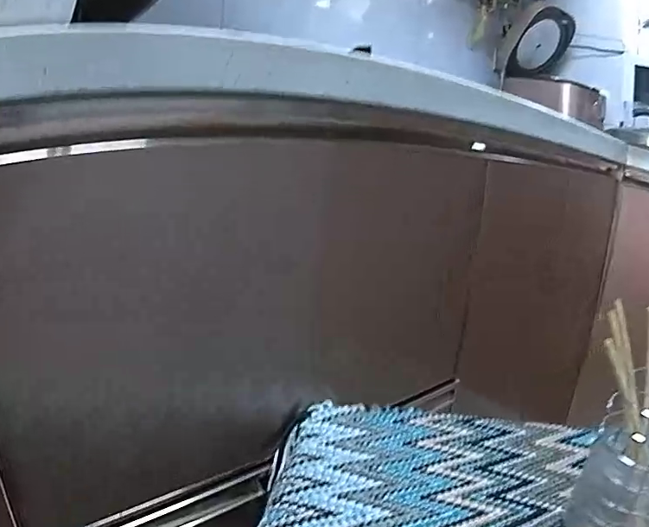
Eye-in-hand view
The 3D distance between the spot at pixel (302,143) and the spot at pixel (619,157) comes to 841 mm.
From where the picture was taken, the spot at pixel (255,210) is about 414 mm away.
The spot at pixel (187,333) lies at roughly 397 mm from the camera.
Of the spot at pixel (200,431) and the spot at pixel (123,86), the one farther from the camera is the spot at pixel (200,431).
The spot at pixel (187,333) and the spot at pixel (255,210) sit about 109 mm from each other.
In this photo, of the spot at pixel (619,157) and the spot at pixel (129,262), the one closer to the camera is the spot at pixel (129,262).
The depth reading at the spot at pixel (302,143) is 432 mm.
